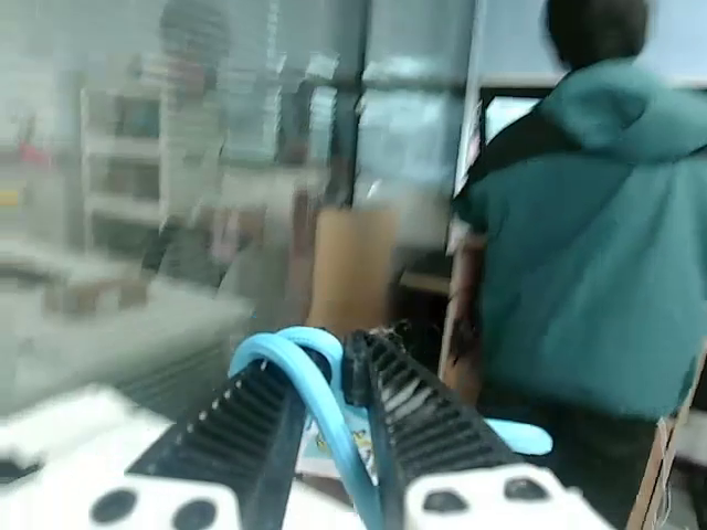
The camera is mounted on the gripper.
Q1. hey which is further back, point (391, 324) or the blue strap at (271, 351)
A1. point (391, 324)

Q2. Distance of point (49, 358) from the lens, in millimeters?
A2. 801

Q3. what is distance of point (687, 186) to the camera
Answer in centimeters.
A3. 80.0

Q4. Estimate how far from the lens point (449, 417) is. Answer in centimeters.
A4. 9.8

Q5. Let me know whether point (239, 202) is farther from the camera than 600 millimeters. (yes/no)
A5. Yes.

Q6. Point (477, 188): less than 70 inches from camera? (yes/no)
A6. Yes.

